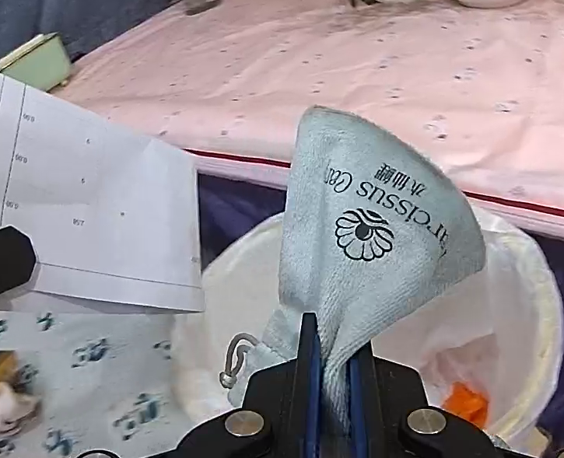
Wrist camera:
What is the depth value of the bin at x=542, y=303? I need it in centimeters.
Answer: Estimated at 25.4 cm.
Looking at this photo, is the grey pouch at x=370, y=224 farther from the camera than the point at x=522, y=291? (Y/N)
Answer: N
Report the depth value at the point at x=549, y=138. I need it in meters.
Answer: Maybe 0.327 m.
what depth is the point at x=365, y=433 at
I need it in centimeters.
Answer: Roughly 7.9 cm.
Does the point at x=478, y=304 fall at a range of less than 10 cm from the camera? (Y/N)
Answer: N
